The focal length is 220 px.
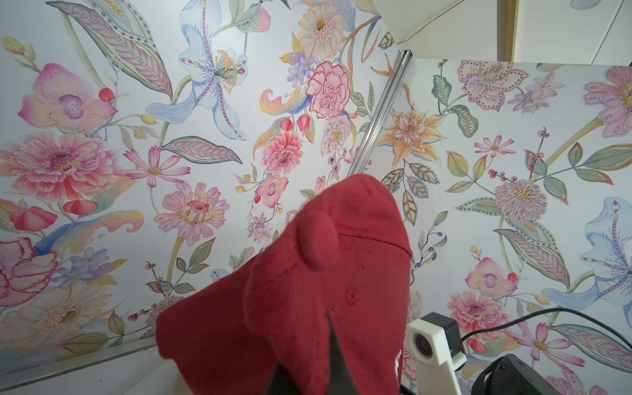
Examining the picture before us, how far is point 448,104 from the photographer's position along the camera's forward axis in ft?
2.241

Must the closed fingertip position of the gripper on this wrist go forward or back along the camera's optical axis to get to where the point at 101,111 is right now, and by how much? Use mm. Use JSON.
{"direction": "forward", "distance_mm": 246}

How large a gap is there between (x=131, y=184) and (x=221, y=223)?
20.9 centimetres

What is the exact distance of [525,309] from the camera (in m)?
0.512

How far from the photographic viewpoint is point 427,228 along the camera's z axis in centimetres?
66.8

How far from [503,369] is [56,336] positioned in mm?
695

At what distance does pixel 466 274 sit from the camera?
590mm

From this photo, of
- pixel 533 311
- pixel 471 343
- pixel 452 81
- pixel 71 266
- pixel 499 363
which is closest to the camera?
pixel 499 363

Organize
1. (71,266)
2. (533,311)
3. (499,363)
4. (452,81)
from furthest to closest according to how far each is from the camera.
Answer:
1. (452,81)
2. (533,311)
3. (71,266)
4. (499,363)

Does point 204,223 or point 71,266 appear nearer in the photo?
point 71,266

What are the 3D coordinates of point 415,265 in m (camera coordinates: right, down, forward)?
(0.311, 0.206, 0.673)

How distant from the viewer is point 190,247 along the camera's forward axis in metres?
0.529

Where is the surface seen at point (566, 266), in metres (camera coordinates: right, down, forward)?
(0.553, 0.152, 0.483)

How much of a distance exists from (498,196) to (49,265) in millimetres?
943

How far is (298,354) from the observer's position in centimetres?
6.8

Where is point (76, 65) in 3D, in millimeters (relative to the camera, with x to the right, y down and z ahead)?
(-330, -166, 309)

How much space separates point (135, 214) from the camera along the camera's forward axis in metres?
0.421

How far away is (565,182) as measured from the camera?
50.3 centimetres

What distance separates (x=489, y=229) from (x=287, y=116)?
1.949 feet

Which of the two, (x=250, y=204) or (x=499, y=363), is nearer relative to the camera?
(x=499, y=363)

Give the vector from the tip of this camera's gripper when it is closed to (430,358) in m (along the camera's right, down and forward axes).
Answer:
(0.113, 0.100, 0.119)

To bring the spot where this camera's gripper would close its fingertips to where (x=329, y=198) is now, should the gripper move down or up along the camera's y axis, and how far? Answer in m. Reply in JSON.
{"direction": "up", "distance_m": 0.048}

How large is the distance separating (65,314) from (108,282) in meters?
0.071

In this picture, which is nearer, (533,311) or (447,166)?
(533,311)

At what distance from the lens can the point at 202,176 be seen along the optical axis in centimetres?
48.5

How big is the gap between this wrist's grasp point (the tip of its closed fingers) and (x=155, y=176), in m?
0.450

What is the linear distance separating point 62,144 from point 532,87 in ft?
3.198
